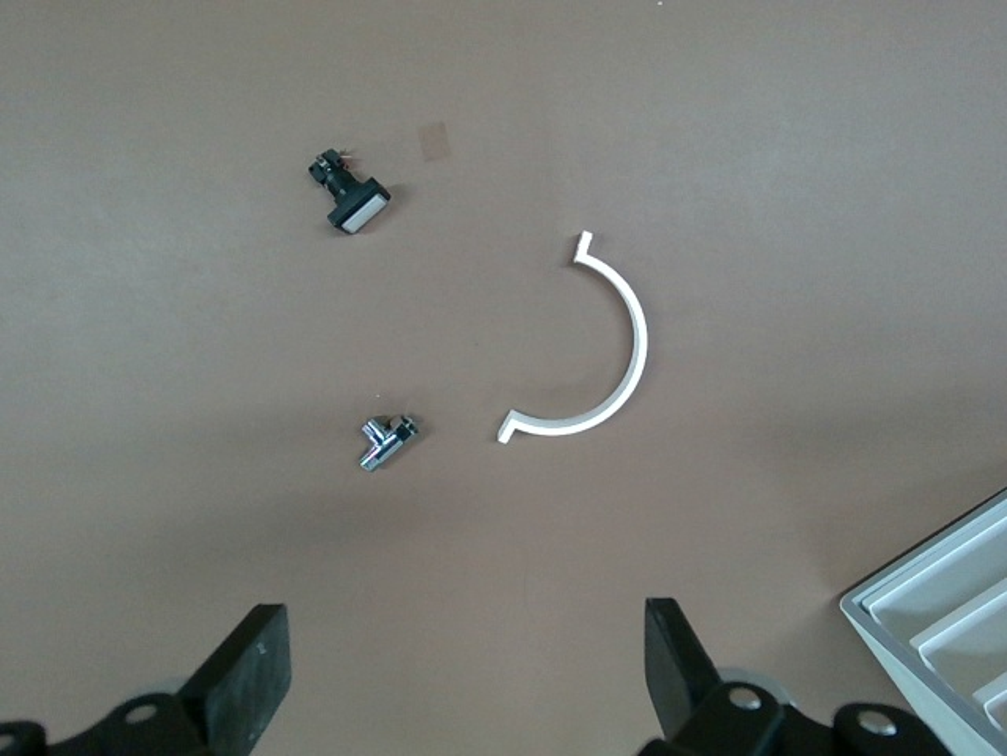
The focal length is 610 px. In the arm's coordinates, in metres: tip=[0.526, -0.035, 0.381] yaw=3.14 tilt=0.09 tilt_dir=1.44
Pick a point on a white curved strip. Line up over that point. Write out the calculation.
White curved strip: at (520, 421)
Going straight down, the gripper lands at: (501, 377)
Gap right in the image ≈ 0.015 m
Gap up in the image ≈ -0.037 m
Image right, in the arm's axes = (cos(yaw), sin(yaw)) = (cos(3.14), sin(3.14)) = (-1.000, 0.002)
Image up, in the arm's axes = (-sin(yaw), cos(yaw)) = (-0.002, -1.000)
Move = gap right × image right + gap up × image up = 0.015 × (-1.000, 0.002) + (-0.037) × (-0.002, -1.000) = (-0.015, 0.037) m
Target = tip + move = (0.526, -0.035) + (-0.015, 0.037) = (0.511, 0.002) m
Distance to move = √((-0.015)² + 0.037²) = 0.040 m
Lined up before moving (within 0.02 m)? 0.040 ≥ 0.02, so no
